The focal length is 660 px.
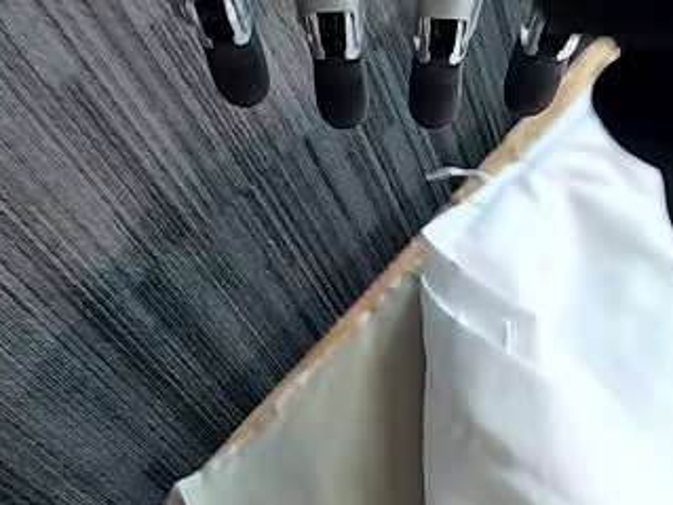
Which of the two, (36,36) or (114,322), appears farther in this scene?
(114,322)

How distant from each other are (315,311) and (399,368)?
16.54 inches

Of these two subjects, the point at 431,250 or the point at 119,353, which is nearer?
the point at 431,250

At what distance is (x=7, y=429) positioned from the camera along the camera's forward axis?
26.38 inches

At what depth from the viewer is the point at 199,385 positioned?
0.790 metres

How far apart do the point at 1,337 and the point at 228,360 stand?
0.239 metres

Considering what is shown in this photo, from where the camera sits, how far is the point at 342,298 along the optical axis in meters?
0.896

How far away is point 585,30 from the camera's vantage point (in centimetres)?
6.1

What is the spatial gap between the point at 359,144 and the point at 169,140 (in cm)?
25.1

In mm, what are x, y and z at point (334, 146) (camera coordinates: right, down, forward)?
(-1, -132, 836)

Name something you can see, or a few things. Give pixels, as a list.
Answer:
- hanging sheet (545, 413)

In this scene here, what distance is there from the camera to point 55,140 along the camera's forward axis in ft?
2.108

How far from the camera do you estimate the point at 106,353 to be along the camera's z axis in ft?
2.337

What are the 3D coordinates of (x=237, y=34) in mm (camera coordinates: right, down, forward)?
(-22, -50, 156)

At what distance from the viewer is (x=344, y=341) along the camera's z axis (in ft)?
1.621

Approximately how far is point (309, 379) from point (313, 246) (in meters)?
0.379

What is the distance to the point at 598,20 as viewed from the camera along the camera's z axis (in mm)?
58

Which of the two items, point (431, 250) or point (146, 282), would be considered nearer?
point (431, 250)
